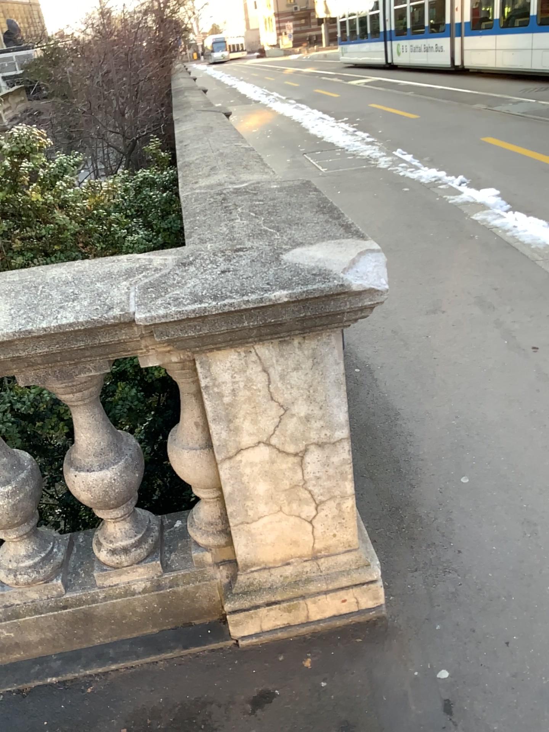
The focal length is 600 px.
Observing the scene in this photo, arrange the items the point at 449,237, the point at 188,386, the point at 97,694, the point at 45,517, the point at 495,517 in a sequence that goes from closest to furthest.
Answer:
the point at 188,386 → the point at 97,694 → the point at 495,517 → the point at 45,517 → the point at 449,237

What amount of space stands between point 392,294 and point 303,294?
2.67 m

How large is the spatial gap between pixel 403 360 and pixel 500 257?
5.22ft

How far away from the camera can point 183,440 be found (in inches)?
62.3

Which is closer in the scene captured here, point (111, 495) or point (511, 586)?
point (111, 495)

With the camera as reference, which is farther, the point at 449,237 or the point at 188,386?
the point at 449,237

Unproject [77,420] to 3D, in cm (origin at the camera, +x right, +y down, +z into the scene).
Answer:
(-48, 15, 148)

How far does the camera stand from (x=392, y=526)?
2041 millimetres

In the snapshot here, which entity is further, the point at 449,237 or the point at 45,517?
the point at 449,237

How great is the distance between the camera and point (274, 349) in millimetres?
1371

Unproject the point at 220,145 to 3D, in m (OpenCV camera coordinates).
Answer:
(-0.25, -1.01, 2.88)

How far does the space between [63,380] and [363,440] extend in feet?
4.64

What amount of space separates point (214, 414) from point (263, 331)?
0.29 metres

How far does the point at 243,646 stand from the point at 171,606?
9.1 inches

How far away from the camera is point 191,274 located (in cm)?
127

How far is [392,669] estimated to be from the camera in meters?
1.60

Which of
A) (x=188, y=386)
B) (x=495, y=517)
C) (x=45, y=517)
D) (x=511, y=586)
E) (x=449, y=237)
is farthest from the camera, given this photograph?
(x=449, y=237)

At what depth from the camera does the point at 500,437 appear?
7.84 ft

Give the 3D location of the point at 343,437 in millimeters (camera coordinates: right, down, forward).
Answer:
(178, 202, 1537)

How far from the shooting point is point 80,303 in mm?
1217

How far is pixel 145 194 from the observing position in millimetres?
3084

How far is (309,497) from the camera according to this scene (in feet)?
5.20

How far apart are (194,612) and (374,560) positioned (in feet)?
1.78
